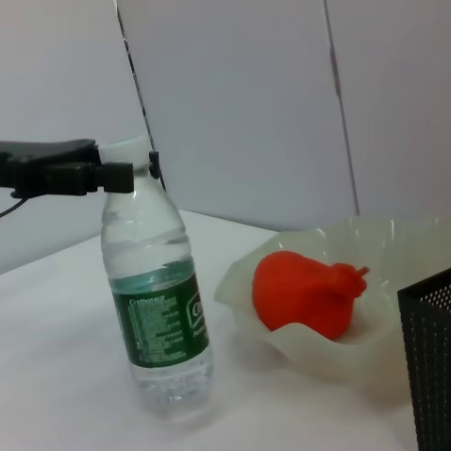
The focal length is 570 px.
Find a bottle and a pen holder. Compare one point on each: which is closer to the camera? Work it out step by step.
Bottle: pixel (147, 259), depth ≈ 39.7 cm
Pen holder: pixel (425, 302), depth ≈ 29.5 cm
Comparison: 29.5 < 39.7
Answer: pen holder
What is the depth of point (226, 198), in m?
0.816
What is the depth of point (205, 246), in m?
0.749
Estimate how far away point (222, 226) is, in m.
0.805
